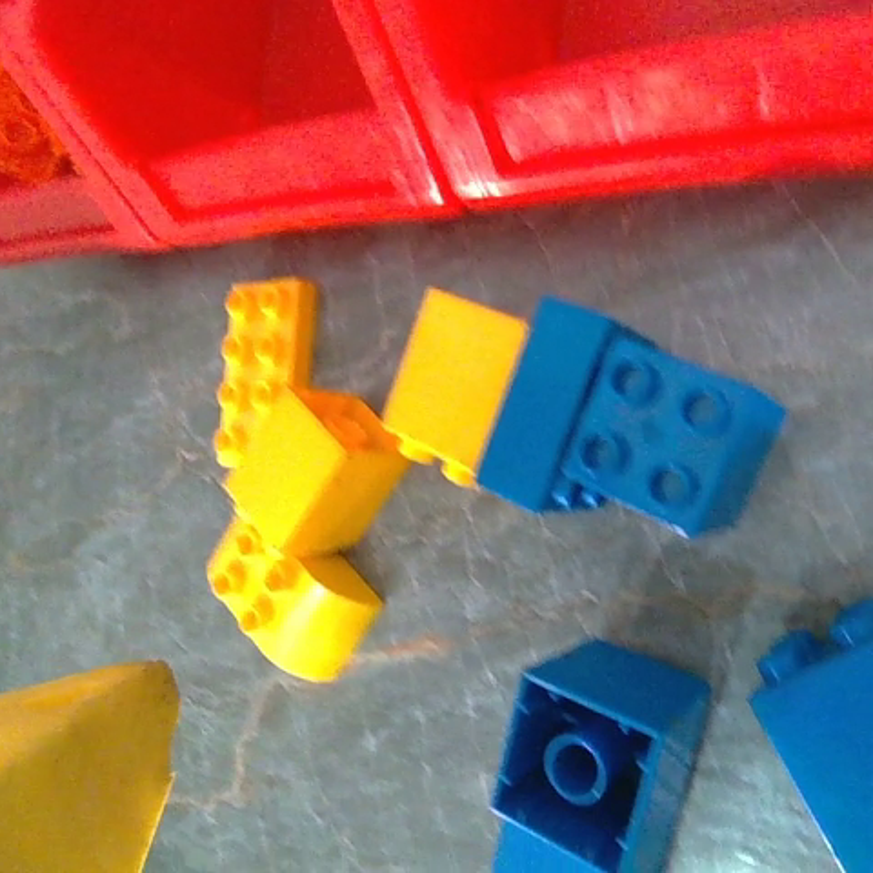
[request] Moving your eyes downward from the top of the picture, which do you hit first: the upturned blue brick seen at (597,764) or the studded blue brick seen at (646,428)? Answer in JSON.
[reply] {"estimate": "the studded blue brick"}
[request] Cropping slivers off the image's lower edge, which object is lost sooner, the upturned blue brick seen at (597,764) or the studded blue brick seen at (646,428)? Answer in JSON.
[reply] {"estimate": "the upturned blue brick"}
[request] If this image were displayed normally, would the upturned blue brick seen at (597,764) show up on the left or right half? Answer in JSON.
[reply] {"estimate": "right"}
